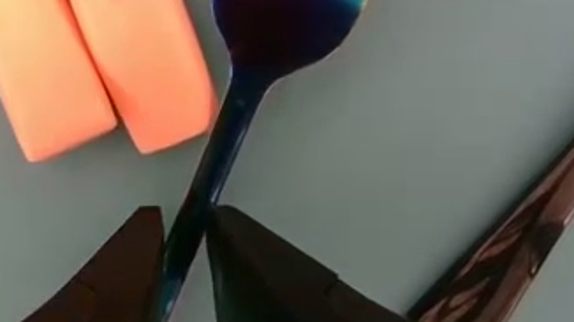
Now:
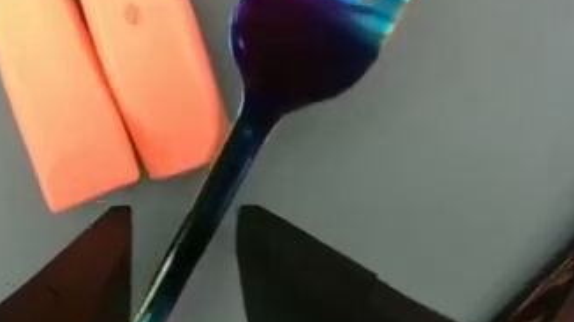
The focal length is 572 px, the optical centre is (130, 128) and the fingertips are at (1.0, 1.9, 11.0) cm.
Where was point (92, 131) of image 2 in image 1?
[69, 88]
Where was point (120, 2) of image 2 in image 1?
out of view
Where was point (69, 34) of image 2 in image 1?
[50, 8]
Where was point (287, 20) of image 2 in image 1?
out of view
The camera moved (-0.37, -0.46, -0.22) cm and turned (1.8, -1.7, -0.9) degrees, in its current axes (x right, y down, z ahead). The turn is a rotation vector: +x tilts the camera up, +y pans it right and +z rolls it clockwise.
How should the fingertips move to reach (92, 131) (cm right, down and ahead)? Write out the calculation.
Match in image 1: (69, 88)
Lens distortion: small
Corrected for the turn = (69, 88) rotated by (-1.8, 1.7, 0.9) degrees = (87, 105)
Shift in y = 105 - 131 = -26 px
Pixels from centre = 105 - 128 = -23 px
Depth = (focal length * move down - pixels from centre * move ahead) / shift = (572 * (-0.46) - (-23) * (-0.22)) / (-26) = (-263.12 - 5.06) / (-26) = -268.18 / (-26) = 10.3 cm
Right of the camera = (x - centre x) * depth / focal length = (92 - 130) * 10.3 / 572 = -0.7 cm
Down from the camera = (y - centre y) * depth / focal length = (131 - 128) * 10.3 / 572 = 0.1 cm
Offset = (right, down, depth) - fingertips = (-0.7, 0.1, 10.3) - (1.0, 1.9, 11.0) = (-1.7, -1.8, -0.7) cm
Between the fingers? no
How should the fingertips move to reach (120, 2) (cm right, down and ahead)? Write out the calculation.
Match in image 1: out of view, so can't triangulate
Depth by eye ≈ 10.7 cm
Right of the camera = (x - centre x) * depth / focal length = (120 - 130) * 10.7 / 572 = -0.2 cm
Down from the camera = (y - centre y) * depth / focal length = (2 - 128) * 10.7 / 572 = -2.4 cm
Offset = (right, down, depth) - fingertips = (-0.2, -2.4, 10.7) - (1.0, 1.9, 11.0) = (-1.2, -4.3, -0.3) cm
Between the fingers? no
